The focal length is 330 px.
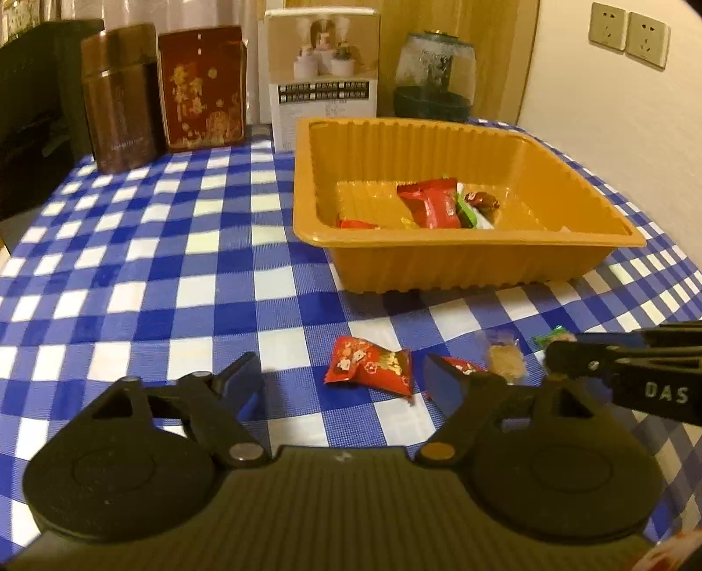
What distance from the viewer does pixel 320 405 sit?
0.16 metres

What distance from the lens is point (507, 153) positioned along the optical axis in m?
0.33

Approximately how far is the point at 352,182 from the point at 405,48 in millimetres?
263

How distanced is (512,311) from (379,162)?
20.3 centimetres

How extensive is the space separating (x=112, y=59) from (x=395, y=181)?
1.251 ft

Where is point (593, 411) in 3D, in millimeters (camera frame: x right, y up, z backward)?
(67, -35, -62)

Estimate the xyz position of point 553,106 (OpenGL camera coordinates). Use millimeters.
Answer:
(433, 350, -496)

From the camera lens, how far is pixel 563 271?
0.22m

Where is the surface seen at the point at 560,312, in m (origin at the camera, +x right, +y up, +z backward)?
(0.167, -0.026, -0.208)

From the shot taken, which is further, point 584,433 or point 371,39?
point 371,39

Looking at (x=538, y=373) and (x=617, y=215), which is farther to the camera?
(x=617, y=215)

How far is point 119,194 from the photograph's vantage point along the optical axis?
306 millimetres

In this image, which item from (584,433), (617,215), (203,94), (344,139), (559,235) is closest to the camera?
(584,433)

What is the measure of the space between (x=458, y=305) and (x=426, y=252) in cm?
5.8

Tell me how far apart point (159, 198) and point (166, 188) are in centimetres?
2.2

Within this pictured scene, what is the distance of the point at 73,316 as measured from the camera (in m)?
0.18

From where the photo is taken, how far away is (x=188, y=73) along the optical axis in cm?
31.5

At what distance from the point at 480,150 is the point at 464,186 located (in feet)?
0.15

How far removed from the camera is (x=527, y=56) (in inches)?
19.35

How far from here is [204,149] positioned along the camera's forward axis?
39.2 cm

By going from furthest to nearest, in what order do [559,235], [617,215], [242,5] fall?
1. [242,5]
2. [617,215]
3. [559,235]

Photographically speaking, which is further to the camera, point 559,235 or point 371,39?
point 371,39

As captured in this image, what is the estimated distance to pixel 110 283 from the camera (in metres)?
0.21
